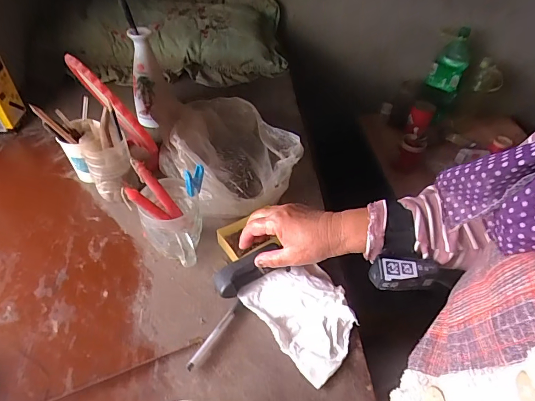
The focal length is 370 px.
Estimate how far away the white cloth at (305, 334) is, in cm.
46.6
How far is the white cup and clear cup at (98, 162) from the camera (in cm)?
58.1
